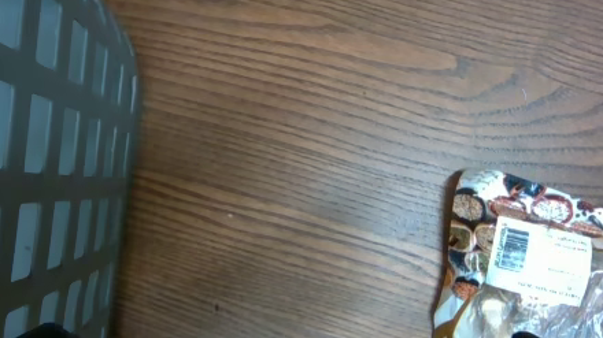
### From the camera's point of view, is the spot at column 255, row 82 or the spot at column 491, row 334 farther away?
Of the spot at column 491, row 334 and the spot at column 255, row 82, the one sitting further away is the spot at column 255, row 82.

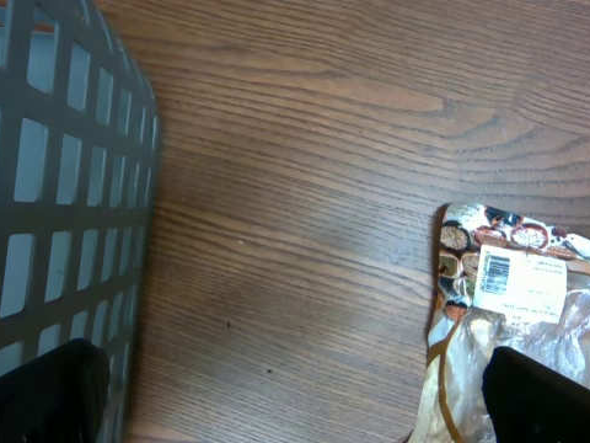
### From the camera's point of view, is the spot at column 382, row 316 or the spot at column 47, row 303 farther away?
Of the spot at column 47, row 303 and the spot at column 382, row 316, the one sitting further away is the spot at column 382, row 316.

